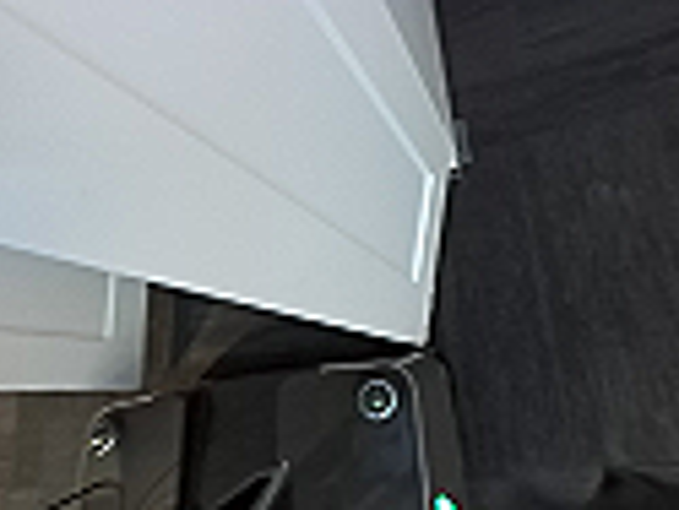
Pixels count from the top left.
Straight-line distance, the spot at (67, 306) to the spot at (502, 311) in centimeters? A rough figure will do. Say it as you would aloud. eighty-nine centimetres
What is the Euclidean distance between the spot at (160, 371) and the spot at (573, 301) in centimeters? A rough figure will do. Say it as you would aloud. ninety-eight centimetres
How far from the camera would you say the spot at (437, 279) is in centimeters? A rough figure will do. Say it as you would aloud. ninety-six centimetres
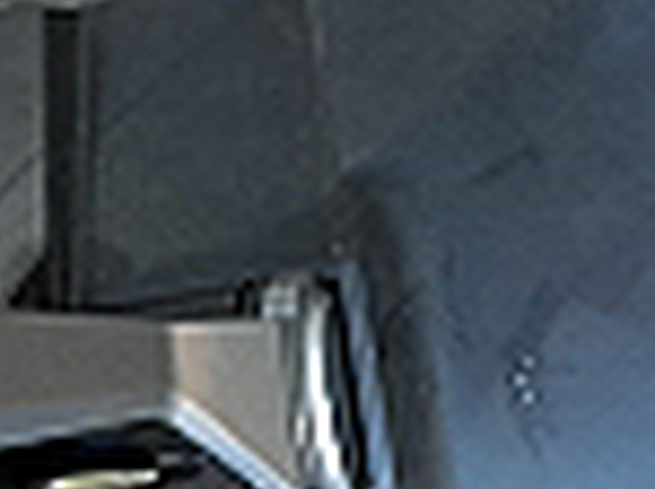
Straight-line distance, the spot at (344, 318) to the spot at (301, 318) in centimeters? A rough figure will do. Say it as you would aloud. four centimetres
What is the Euclidean distance between the spot at (336, 406) and the spot at (13, 161) in centimeters? A rough figure will do. Say it as you would aloud. twenty-nine centimetres
How far from the camera would you say the spot at (301, 318) is in centimeters? A rough figure will do. Say it as you would aloud. thirty-three centimetres
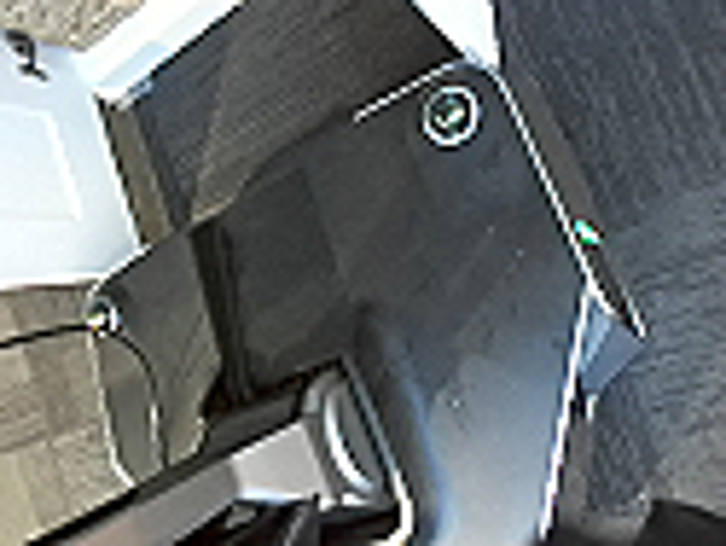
Straight-line distance, the spot at (101, 49) to the spot at (415, 246) in centimeters? A rough figure will do. Say it as you would aloud. seventy-five centimetres
What is the Euclidean distance between the spot at (525, 403) and the spot at (612, 392) in centimeters? A rough figure will do. Say it as you would aloud. thirty-three centimetres
How far from the camera would you say the spot at (612, 392) is in centimeters? A rough figure will do. Say it as you would aloud. sixty-eight centimetres
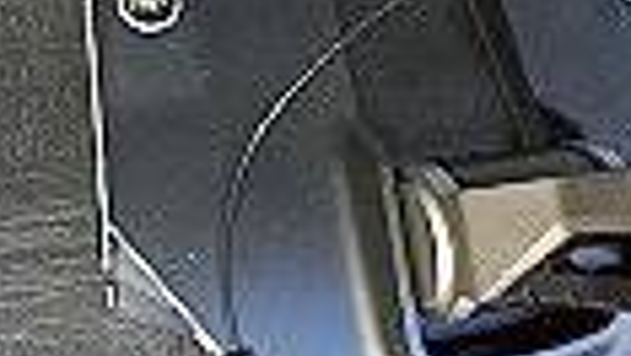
Straight-line distance, the spot at (310, 277) to the spot at (380, 331) in centimeters? A rough figure will do. Say it as you would aloud. seven centimetres
What is the Euclidean distance between the spot at (374, 331) and the spot at (315, 315) in centimeters? A rough figure will do. Say it as you would aloud. five centimetres
How far from the camera would you say the spot at (337, 288) is in centimeters? A rough figure will do. Say it as you would aloud. forty centimetres
